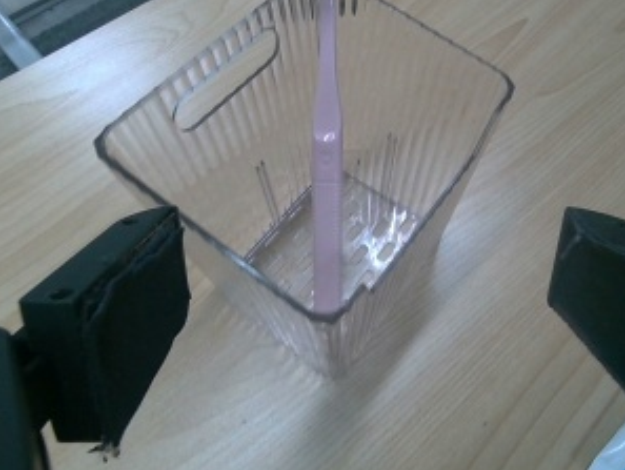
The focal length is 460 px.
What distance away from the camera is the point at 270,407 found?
0.209 meters

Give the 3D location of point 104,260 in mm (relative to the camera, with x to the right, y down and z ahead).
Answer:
(-33, 4, 75)

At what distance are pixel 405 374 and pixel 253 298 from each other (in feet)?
0.308

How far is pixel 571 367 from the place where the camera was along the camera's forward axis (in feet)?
0.678

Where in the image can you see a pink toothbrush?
[323, 165]

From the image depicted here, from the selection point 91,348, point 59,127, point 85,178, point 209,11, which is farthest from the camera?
point 209,11

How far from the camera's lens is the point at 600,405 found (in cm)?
19.8

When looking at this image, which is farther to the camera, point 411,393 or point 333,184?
point 411,393

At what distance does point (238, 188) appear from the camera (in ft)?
0.688

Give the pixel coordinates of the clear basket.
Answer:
(211,232)

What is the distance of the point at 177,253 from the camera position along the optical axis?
0.091 meters

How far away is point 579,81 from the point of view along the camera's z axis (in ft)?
0.954

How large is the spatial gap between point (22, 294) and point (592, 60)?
378 mm

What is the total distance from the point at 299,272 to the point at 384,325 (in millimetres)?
51

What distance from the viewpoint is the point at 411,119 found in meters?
0.198

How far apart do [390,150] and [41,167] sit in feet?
0.692

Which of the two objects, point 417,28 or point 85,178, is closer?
point 417,28

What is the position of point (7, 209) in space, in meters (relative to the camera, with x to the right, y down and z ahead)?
(-0.175, -0.014, 0.272)

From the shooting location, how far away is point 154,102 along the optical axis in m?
0.150
